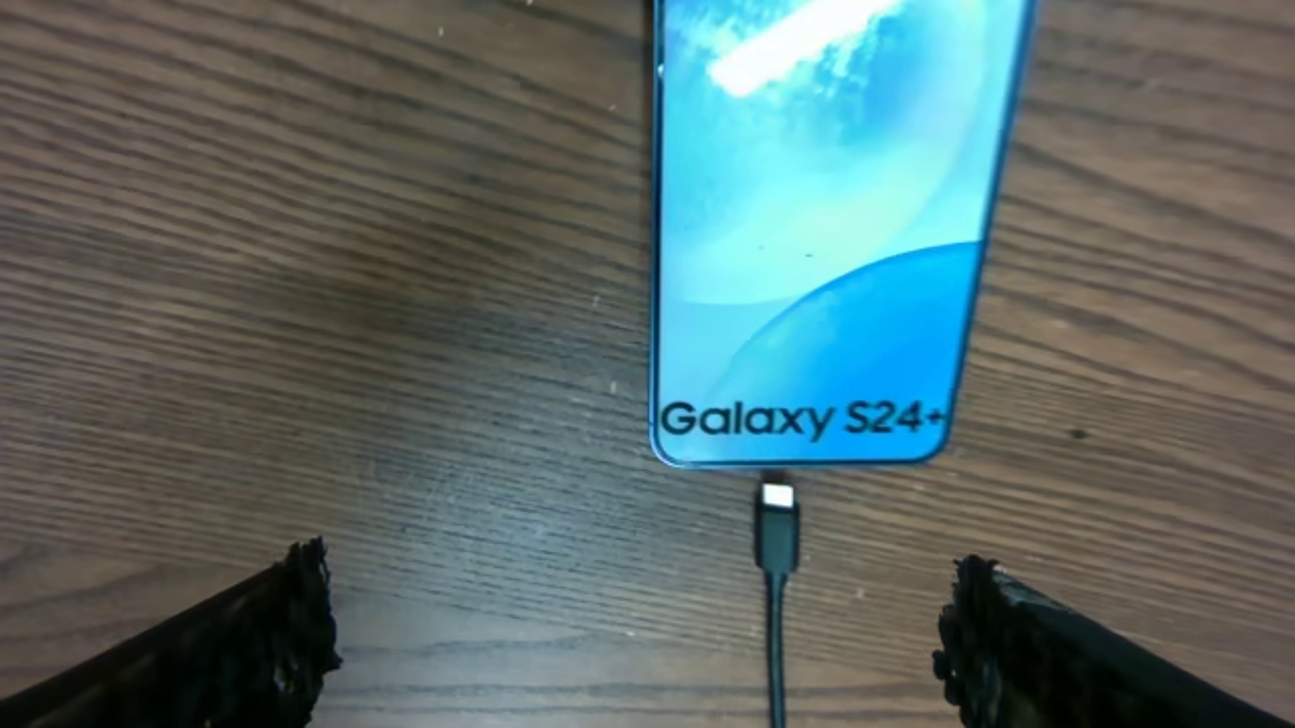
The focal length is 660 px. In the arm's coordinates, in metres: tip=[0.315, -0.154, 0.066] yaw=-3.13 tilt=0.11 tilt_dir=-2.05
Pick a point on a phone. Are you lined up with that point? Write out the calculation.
Phone: pixel (838, 100)
Where the gripper would land: (629, 393)
Error right in the picture ~ 0.043 m
Error up in the picture ~ 0.070 m
Picture right, in the arm's axes = (cos(yaw), sin(yaw)) = (cos(-3.13), sin(-3.13)) = (-1.000, -0.012)
Picture up, in the arm's axes = (-sin(yaw), cos(yaw)) = (0.012, -1.000)
Move = error right * picture right + error up * picture up = 0.043 * (-1.000, -0.012) + 0.070 * (0.012, -1.000) = (-0.042, -0.071) m
Goal = tip + move = (0.315, -0.154) + (-0.042, -0.071) = (0.273, -0.225) m
Distance to move = sqrt((-0.042)**2 + (-0.071)**2) = 0.082 m
Lined up (within 0.02 m)? 0.082 >= 0.02, so no
